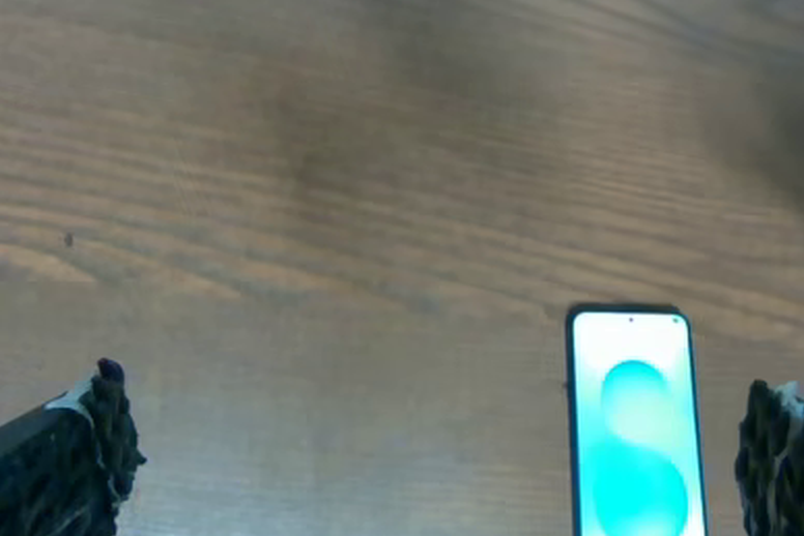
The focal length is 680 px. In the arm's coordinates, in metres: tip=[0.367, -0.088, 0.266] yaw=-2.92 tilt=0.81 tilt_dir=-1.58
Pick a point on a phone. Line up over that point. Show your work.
Phone: at (639, 493)
Spot straight below the gripper: (318, 420)
Gap right in the picture ≈ 0.175 m
Gap up in the picture ≈ -0.036 m
Picture right, in the arm's axes = (cos(yaw), sin(yaw)) = (cos(-2.92), sin(-2.92)) = (-0.976, -0.220)
Picture up, in the arm's axes = (-sin(yaw), cos(yaw)) = (0.220, -0.976)
Move = gap right × picture right + gap up × picture up = 0.175 × (-0.976, -0.220) + (-0.036) × (0.220, -0.976) = (-0.179, -0.003) m
New position = tip + move = (0.367, -0.088) + (-0.179, -0.003) = (0.188, -0.091) m
Distance to move = √((-0.179)² + (-0.003)²) = 0.179 m
Lined up before moving (within 0.02 m)? 0.179 ≥ 0.02, so no
